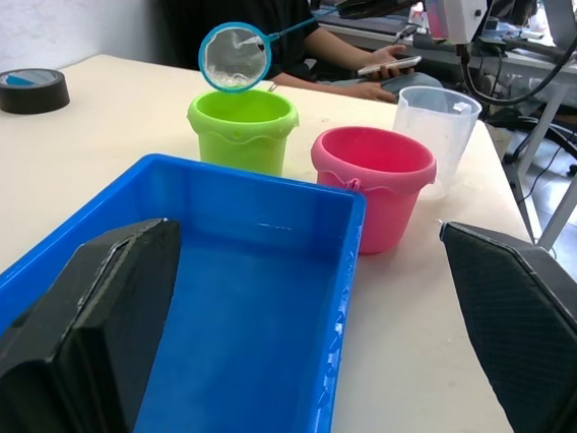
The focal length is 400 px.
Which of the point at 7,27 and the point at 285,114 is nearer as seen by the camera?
the point at 285,114

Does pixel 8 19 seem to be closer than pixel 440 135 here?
No

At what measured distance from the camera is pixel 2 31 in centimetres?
66.7

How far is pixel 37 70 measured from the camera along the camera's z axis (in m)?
0.627

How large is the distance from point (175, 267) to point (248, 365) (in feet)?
0.569

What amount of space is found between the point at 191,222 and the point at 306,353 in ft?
0.530

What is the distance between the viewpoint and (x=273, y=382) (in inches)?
9.60

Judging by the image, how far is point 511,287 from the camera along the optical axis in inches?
2.76

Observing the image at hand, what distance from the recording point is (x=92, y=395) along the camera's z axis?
6.3cm

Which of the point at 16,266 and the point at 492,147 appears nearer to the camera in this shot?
the point at 16,266

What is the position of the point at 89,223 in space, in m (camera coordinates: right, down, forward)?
(-0.132, 0.004, 0.269)

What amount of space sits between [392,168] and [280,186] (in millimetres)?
147

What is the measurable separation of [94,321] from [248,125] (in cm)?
31.8

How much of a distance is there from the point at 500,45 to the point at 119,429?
1350 mm

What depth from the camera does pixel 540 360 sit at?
0.063 metres

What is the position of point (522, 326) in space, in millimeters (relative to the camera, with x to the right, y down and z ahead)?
(40, 19, 67)

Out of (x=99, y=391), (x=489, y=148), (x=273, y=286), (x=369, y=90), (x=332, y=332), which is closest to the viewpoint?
(x=99, y=391)

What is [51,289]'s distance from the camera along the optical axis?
0.064 meters

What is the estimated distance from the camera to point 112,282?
6.4cm

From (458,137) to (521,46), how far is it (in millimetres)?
1004

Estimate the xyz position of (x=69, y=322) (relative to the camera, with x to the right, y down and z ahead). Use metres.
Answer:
(-0.031, 0.015, 0.057)

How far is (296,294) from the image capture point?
311 mm

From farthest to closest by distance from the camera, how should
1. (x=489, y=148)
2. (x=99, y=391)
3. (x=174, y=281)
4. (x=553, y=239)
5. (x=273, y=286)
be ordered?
(x=553, y=239) → (x=489, y=148) → (x=273, y=286) → (x=174, y=281) → (x=99, y=391)
